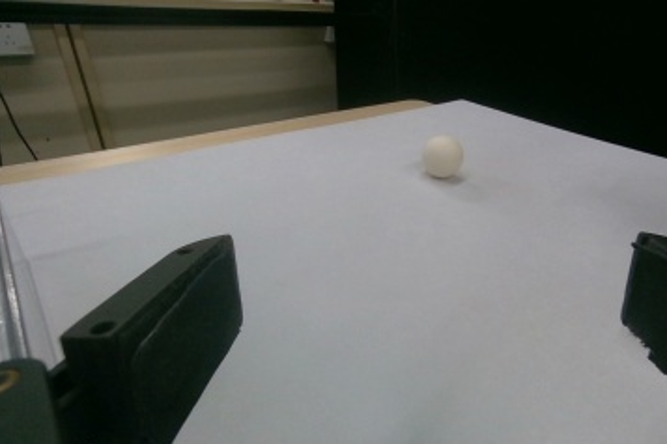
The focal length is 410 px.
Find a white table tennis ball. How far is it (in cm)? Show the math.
Pixel: (443, 153)
Edge pixels: (442, 135), (442, 178)
Size in the image = 178 - 135 = 43 px
True size ≈ 4.0 cm
Depth = focal length · true size / size in the image = 410 · 4.0 / 43 = 38.1 cm
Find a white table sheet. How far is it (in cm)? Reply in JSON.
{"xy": [436, 336], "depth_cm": 21.5}
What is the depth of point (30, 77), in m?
1.11
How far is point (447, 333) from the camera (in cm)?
21.9
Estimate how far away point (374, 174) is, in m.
0.39
